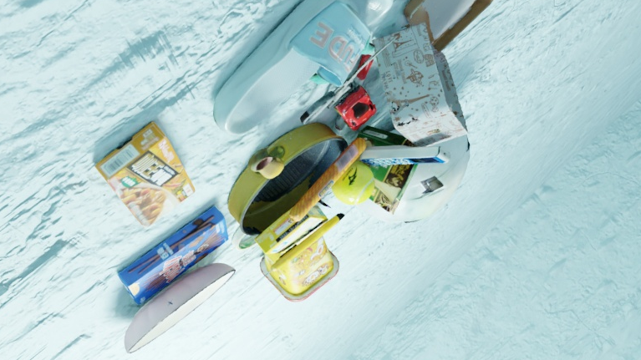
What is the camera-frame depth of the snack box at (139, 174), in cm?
83.9
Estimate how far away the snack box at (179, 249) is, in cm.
104.8
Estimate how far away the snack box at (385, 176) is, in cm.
119.5
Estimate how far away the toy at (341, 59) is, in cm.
95.4
